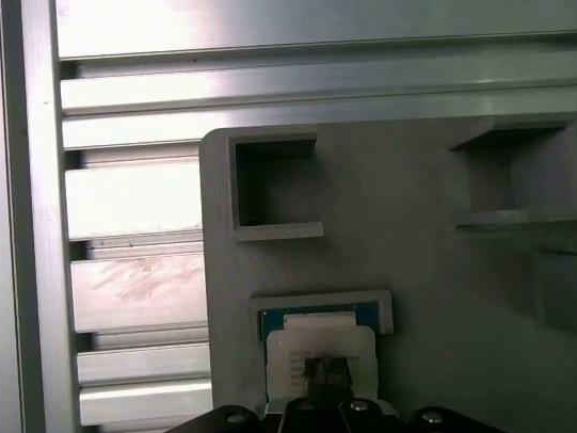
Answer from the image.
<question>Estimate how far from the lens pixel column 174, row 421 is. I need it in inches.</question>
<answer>approx. 7.3 inches</answer>
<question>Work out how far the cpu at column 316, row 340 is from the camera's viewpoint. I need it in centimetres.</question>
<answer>approx. 16.3 centimetres</answer>
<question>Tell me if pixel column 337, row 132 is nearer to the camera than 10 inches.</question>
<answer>yes</answer>
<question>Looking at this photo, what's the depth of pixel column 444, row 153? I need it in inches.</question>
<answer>approx. 7.1 inches</answer>
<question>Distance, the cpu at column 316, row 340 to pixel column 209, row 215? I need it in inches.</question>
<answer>approx. 2.7 inches</answer>
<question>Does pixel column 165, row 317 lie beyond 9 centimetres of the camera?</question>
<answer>yes</answer>
